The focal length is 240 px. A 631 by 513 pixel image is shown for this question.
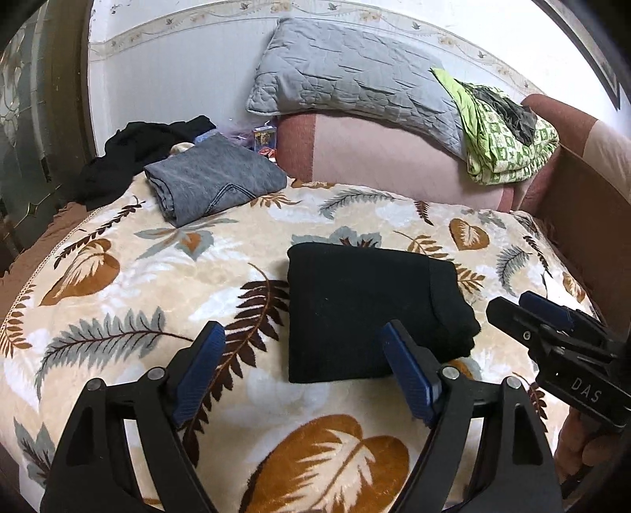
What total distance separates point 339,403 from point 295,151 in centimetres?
55.0

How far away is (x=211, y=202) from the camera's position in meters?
0.38

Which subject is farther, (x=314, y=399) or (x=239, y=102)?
(x=239, y=102)

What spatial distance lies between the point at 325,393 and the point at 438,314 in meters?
0.14

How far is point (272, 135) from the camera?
55.4 centimetres

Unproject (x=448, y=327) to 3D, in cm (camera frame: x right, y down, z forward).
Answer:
(15.2, 7.3, 21.2)

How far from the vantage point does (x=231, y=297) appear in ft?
0.90

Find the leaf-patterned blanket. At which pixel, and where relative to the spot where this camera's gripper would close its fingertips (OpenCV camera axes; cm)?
[157,276], offset (-17.7, -1.2, 12.8)

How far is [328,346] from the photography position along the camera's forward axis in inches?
7.79

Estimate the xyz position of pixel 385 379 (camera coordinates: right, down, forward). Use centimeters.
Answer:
(8.3, 12.3, 21.3)

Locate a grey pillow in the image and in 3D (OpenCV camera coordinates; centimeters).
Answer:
(355, 83), at (12.4, -41.2, 45.8)

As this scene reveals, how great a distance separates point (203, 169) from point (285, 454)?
1.558 ft

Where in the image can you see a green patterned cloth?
[509, 137]

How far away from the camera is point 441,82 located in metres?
0.47

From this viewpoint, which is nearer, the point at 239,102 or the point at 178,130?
the point at 178,130

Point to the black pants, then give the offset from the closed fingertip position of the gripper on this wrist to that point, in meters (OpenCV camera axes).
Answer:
(367, 308), offset (0.063, 0.014, 0.096)

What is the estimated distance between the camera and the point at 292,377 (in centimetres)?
19.0

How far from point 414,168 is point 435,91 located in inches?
9.19

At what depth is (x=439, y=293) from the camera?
0.24 m

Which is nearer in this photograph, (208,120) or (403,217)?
(403,217)

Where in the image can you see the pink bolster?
(394, 162)

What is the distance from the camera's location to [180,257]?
29.0 centimetres
